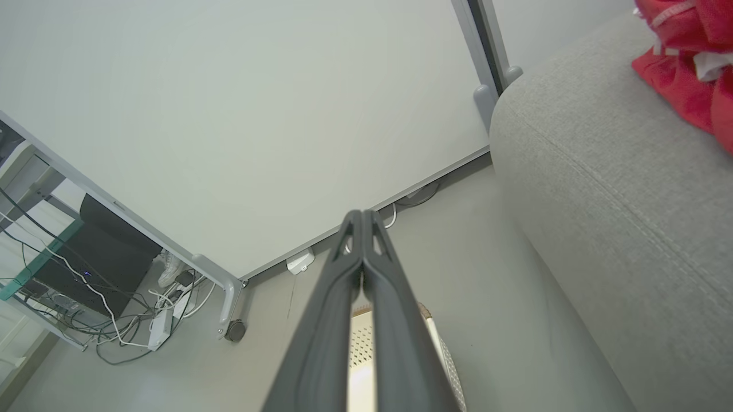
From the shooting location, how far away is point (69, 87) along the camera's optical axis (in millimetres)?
558

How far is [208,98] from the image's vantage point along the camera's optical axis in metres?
0.604

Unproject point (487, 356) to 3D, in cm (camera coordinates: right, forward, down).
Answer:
(21.6, 48.2, 26.6)

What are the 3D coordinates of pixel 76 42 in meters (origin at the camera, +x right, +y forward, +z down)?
(-0.566, 0.512, -0.321)

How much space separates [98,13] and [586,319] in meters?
0.922

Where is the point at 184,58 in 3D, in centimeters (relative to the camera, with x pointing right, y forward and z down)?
(-36.4, 55.3, -29.8)

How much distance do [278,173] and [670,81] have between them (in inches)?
27.64

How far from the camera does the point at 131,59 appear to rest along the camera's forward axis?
54.3cm

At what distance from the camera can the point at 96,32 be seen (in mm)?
508

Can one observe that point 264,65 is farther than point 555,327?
Yes

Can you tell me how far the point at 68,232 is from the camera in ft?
4.634

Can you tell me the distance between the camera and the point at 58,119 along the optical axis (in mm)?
594

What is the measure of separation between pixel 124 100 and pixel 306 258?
0.621 m

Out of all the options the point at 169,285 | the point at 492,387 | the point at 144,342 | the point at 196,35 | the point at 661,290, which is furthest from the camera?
the point at 169,285

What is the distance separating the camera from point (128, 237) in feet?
4.111

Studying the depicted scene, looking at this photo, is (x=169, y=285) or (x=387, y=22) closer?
(x=387, y=22)

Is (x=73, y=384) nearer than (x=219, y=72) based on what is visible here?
No

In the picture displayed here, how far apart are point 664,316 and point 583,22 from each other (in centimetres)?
67.9

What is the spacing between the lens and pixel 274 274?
3.293 ft

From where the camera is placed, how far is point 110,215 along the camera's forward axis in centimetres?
117.9

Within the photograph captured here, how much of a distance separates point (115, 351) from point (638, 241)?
1.871 metres

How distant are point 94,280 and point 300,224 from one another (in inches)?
56.54

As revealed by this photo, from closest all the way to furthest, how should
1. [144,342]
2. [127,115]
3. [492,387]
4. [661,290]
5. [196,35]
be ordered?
[661,290], [492,387], [196,35], [127,115], [144,342]
